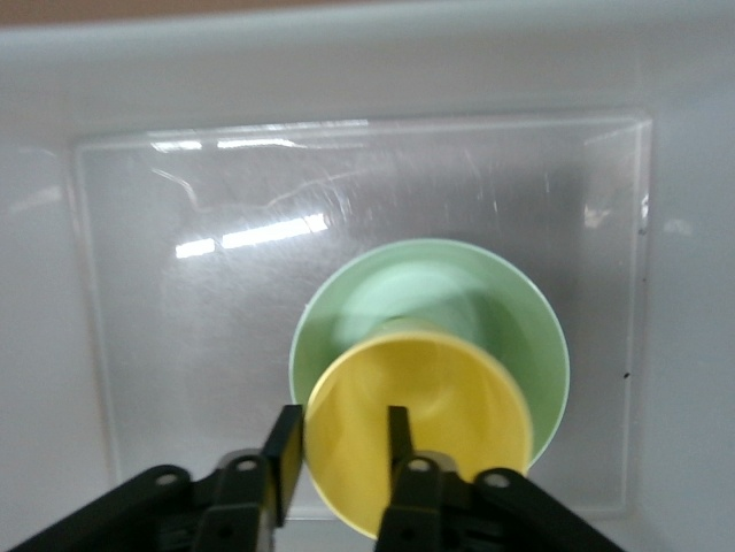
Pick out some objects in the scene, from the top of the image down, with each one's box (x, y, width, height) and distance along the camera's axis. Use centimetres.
white plastic bin: [0, 1, 735, 551]; 23.5 cm
green bowl: [289, 239, 281, 222]; 23.1 cm

